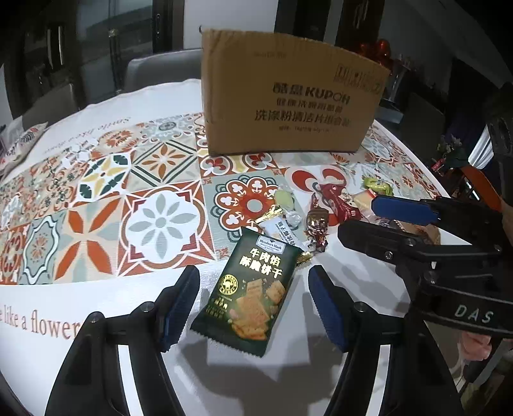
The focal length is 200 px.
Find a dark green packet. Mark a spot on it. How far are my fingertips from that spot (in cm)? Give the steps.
Where the fingertips would meet: at (253, 269), depth ≈ 13.1 cm
Dark green packet: at (239, 315), depth ≈ 11.8 cm
Ahead = object depth − fingertip depth = 11.8 − 13.1 = -1.3 cm
Right of the fingertips ≈ -0.9 cm
Down from the fingertips ≈ 3.0 cm
Straight-line distance = √(ahead² + right² + down²) = √((-1.3)² + (-0.9)² + 3.0²) = 3.4 cm
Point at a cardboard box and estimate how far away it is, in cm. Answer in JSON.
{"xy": [276, 91], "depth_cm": 17.4}
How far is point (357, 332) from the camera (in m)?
0.06
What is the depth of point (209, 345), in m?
0.11
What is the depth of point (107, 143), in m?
0.25
